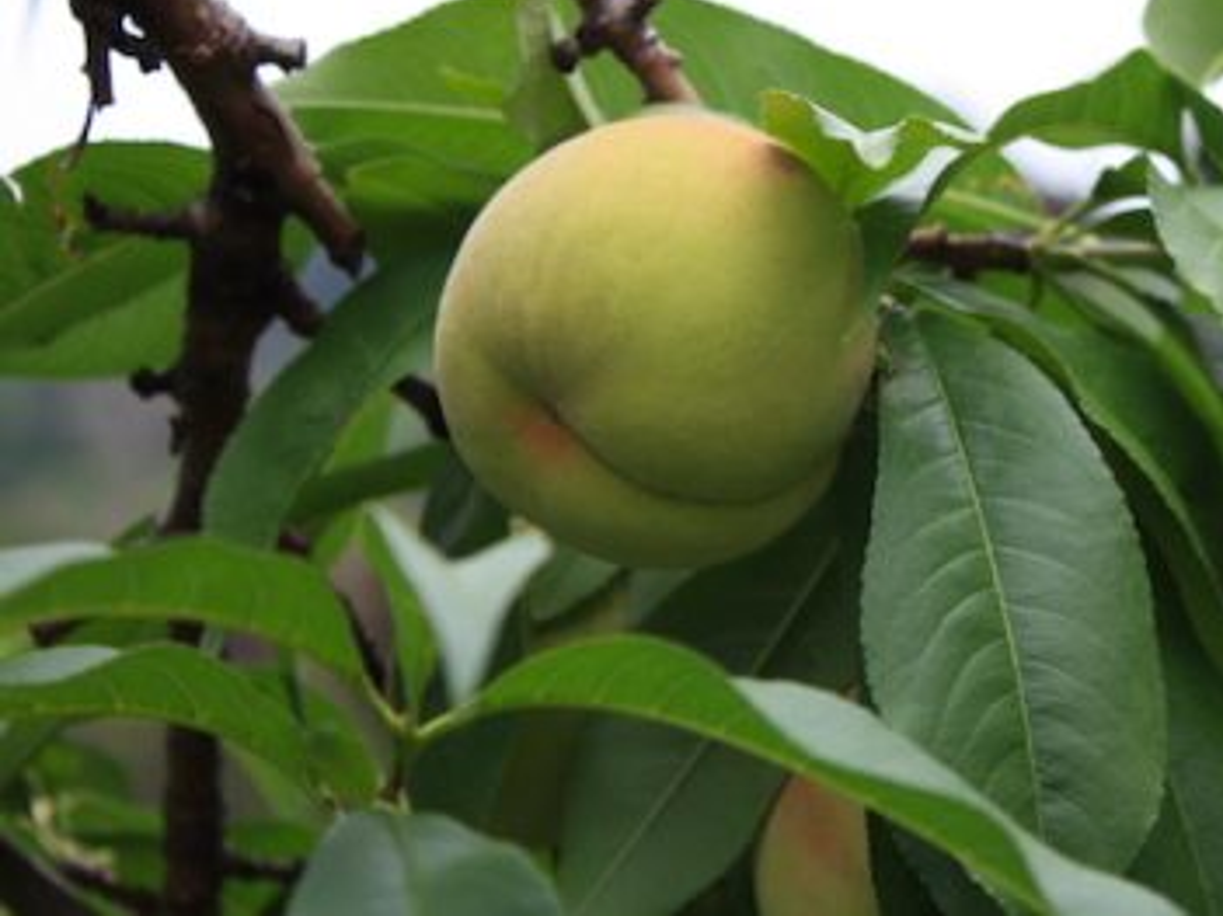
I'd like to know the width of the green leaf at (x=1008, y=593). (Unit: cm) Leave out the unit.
3.9
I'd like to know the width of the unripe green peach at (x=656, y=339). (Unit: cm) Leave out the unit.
5.9
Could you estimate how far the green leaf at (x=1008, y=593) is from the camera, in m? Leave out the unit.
0.540
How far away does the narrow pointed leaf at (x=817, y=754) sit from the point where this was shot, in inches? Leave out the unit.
18.2
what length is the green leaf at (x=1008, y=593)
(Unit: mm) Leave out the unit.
78
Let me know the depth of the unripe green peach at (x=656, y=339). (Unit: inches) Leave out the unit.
21.3
